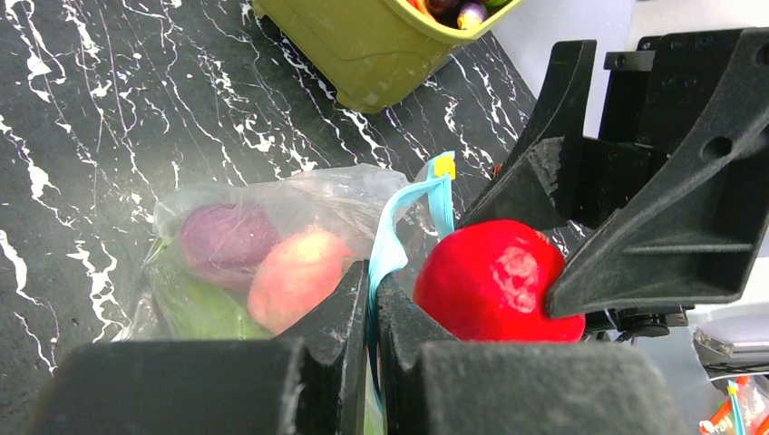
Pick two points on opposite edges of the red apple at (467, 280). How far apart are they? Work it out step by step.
Real span ≈ 5.6 cm
Endpoints: (416, 280), (553, 280)
Span in the image = 553 − 416 = 137 px
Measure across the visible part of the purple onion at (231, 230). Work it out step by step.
Real span ≈ 8.3 cm
Endpoints: (201, 277), (249, 204)
Span in the image = √((249 − 201)² + (277 − 204)²) = 87 px
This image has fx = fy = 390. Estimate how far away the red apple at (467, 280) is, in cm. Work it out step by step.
Depth = focal length × real span ÷ span in the image = 390 × 5.6 ÷ 137 = 15.9 cm
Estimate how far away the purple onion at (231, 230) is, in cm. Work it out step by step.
Depth = focal length × real span ÷ span in the image = 390 × 8.3 ÷ 87 = 37.2 cm
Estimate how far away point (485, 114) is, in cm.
62.5
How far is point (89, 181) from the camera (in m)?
0.325
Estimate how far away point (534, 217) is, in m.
0.217
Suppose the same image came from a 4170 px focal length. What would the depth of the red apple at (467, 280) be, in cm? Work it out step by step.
Depth = focal length × real span ÷ span in the image = 4170 × 5.6 ÷ 137 = 170.5 cm
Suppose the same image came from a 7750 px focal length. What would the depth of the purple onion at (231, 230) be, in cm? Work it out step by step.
Depth = focal length × real span ÷ span in the image = 7750 × 8.3 ÷ 87 = 739.4 cm
